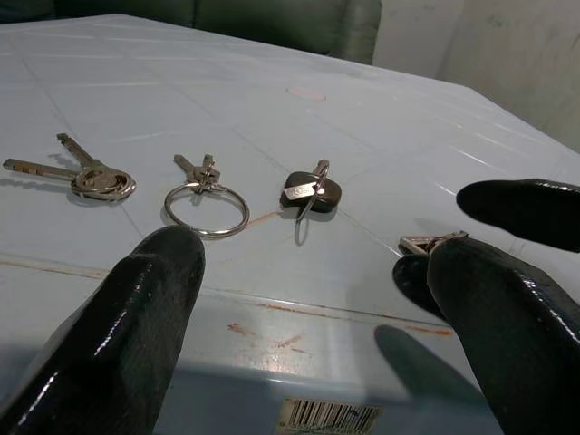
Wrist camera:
Operator: So how far is the surface at (317, 298) from the surface at (502, 148)?
Robot: 15.2 in
Operator: What distance is the black-headed key near (309, 192) from the camera at?
Robot: 8.1 in
Operator: Distance from camera: which is greater, the surface at (523, 344) or the surface at (39, 67)?
Robot: the surface at (39, 67)
Operator: Distance between the black-headed key near (309, 192) and the surface at (24, 316) please
Robot: 5.5 in
Operator: Range to the surface at (24, 316)?
Robot: 4.5 in
Operator: Tell me the distance between the surface at (548, 315) and the surface at (312, 291).
Robot: 3.9 in
Operator: Q: distance between the surface at (39, 67) and the surface at (523, 344)?
Robot: 16.5 in
Operator: At what distance from the camera does the surface at (317, 298) appear?
Robot: 6.0 in
